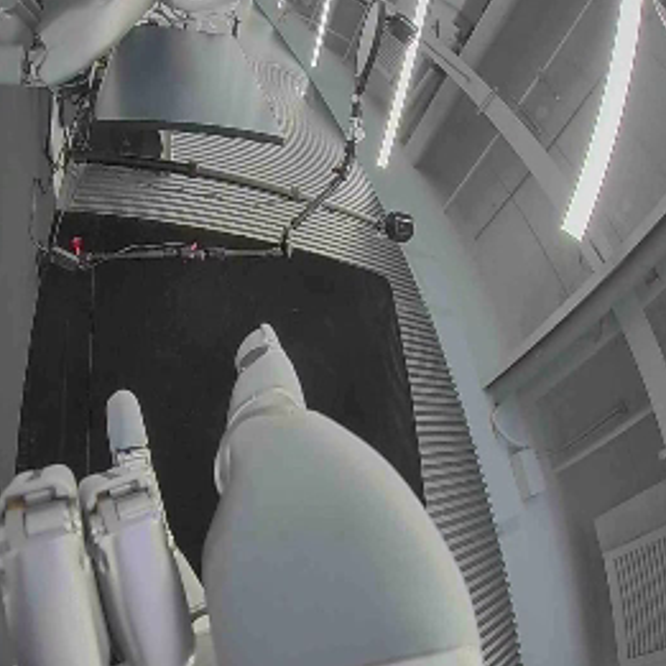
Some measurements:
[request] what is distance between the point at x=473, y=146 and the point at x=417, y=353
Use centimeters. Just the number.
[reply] 216.1
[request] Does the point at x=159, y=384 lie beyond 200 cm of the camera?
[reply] no
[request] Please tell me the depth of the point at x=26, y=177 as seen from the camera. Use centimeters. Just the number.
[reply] 39.7
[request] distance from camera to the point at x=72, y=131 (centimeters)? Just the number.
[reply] 67.3
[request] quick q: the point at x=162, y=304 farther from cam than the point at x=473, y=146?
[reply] no
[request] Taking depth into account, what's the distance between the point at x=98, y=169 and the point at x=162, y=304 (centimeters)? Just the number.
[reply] 52.6
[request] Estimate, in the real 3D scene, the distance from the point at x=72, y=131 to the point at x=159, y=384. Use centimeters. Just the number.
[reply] 61.0
